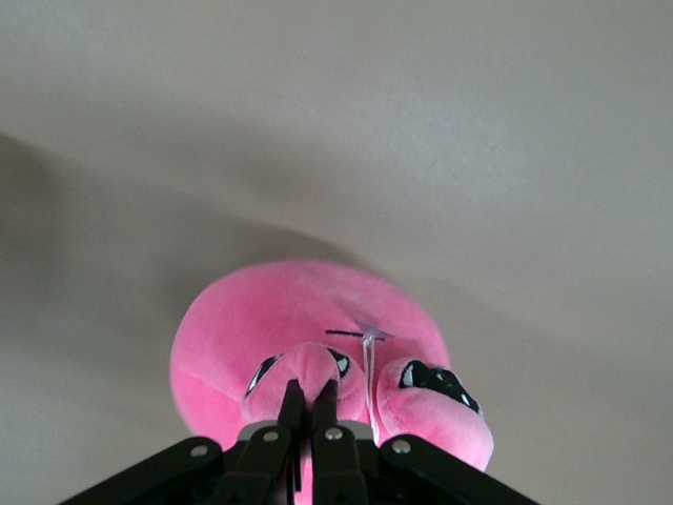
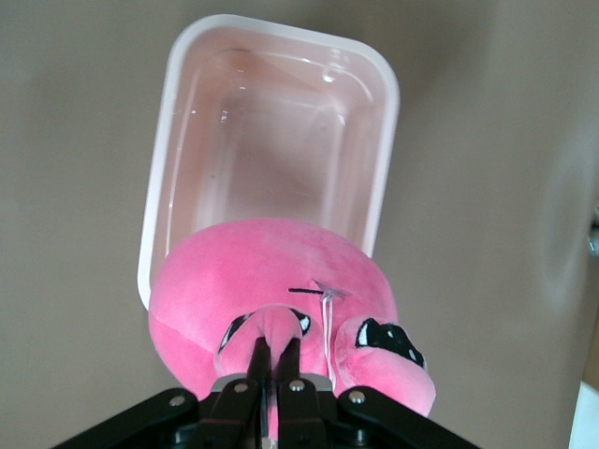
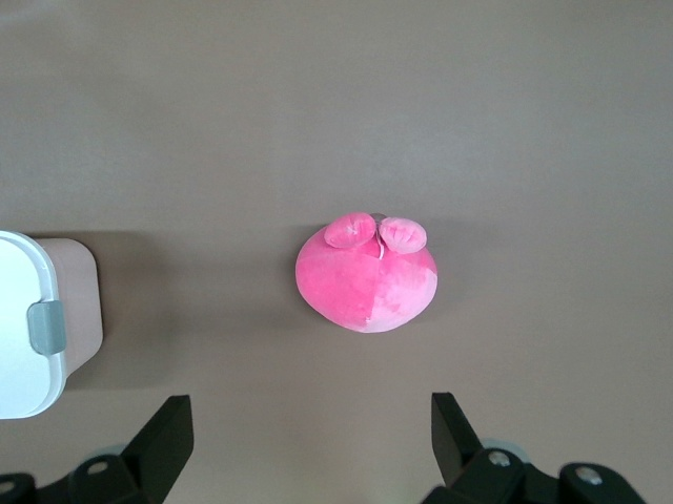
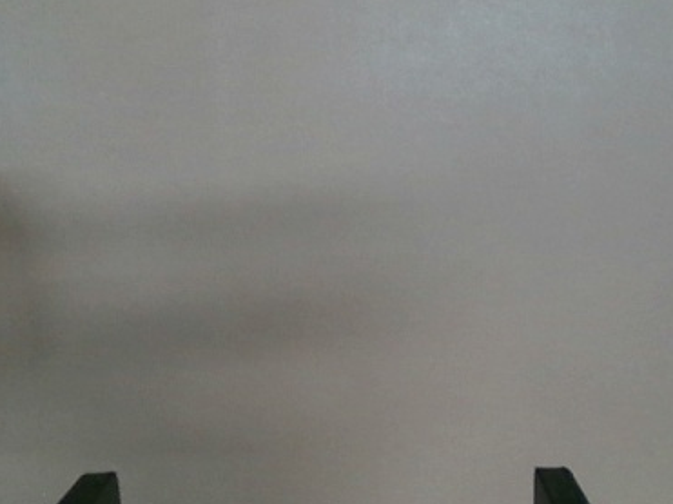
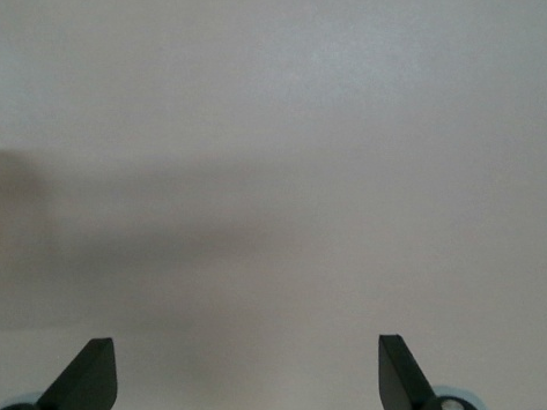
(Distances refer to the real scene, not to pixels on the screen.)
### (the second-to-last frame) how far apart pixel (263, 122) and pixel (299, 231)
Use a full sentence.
Taking depth into account, pixel (263, 122) and pixel (299, 231) are 9.5 centimetres apart.

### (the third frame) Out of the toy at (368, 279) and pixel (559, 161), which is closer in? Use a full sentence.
Out of the toy at (368, 279) and pixel (559, 161), closest to the camera is the toy at (368, 279).

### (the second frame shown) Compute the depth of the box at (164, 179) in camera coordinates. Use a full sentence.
Looking through the camera, the box at (164, 179) is about 37.3 centimetres away.

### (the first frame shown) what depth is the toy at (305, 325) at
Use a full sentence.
The distance between the lens and the toy at (305, 325) is 28.8 centimetres.

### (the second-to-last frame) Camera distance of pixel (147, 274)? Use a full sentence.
Measured from the camera, pixel (147, 274) is 61.4 centimetres away.

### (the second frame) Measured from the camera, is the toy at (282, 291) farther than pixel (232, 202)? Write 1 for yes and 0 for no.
0

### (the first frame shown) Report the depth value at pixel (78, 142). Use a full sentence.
The estimated depth of pixel (78, 142) from the camera is 37.4 centimetres.

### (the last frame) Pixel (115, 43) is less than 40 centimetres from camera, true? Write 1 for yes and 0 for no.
0

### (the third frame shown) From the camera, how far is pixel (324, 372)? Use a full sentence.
From the lens, pixel (324, 372) is about 64.9 centimetres away.

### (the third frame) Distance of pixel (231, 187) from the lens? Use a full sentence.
The camera is separated from pixel (231, 187) by 61.3 centimetres.

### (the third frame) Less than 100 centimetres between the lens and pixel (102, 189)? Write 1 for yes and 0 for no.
1

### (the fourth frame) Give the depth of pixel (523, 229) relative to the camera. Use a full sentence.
The camera is separated from pixel (523, 229) by 58.3 centimetres.

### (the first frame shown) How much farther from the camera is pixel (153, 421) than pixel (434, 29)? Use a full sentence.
From the camera, pixel (153, 421) is more distant than pixel (434, 29) by 10.8 centimetres.

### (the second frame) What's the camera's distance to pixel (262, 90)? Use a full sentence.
The depth of pixel (262, 90) is 50.0 centimetres.

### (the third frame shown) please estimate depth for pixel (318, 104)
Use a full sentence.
Looking through the camera, pixel (318, 104) is about 59.4 centimetres away.

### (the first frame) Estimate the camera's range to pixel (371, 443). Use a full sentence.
Seen from the camera, pixel (371, 443) lies at a depth of 12.0 centimetres.

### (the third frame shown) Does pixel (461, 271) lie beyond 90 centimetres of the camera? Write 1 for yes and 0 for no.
0

